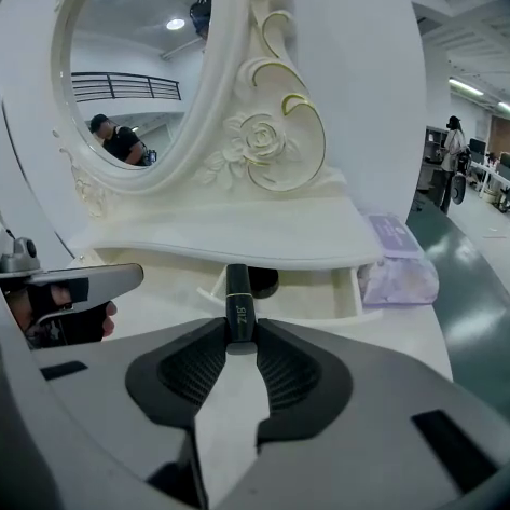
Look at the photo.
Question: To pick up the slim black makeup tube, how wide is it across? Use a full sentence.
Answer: The estimated width of the slim black makeup tube is 2.0 centimeters.

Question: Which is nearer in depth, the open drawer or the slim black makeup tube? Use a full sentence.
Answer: Between the open drawer and the slim black makeup tube, the one that comes first in depth is the slim black makeup tube.

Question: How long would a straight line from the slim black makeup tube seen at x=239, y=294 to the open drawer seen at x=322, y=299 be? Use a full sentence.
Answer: The segment joining the slim black makeup tube and the open drawer has a length of 12.8 centimeters.

